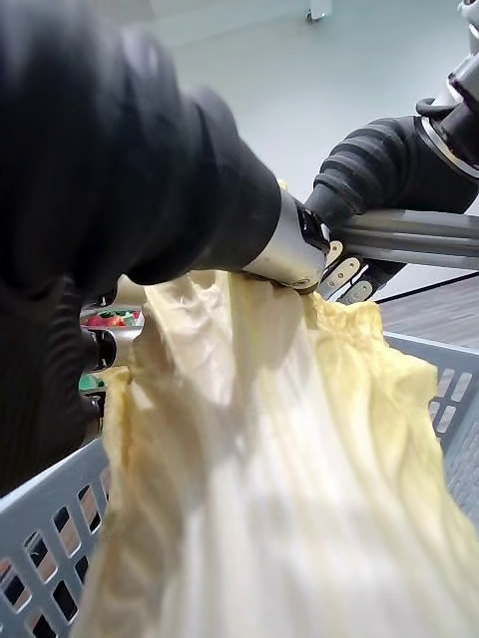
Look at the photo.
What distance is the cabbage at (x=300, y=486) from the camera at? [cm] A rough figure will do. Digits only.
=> 9
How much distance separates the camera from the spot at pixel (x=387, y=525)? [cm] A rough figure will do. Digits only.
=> 8
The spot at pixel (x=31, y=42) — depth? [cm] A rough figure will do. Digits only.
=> 4
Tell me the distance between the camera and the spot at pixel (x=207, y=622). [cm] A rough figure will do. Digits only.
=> 7
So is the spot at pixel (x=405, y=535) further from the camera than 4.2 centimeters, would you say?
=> yes
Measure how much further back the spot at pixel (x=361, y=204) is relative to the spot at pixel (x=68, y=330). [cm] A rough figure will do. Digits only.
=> 9
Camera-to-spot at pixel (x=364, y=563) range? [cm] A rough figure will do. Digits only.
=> 7
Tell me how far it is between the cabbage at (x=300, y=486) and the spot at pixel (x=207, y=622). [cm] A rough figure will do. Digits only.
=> 4
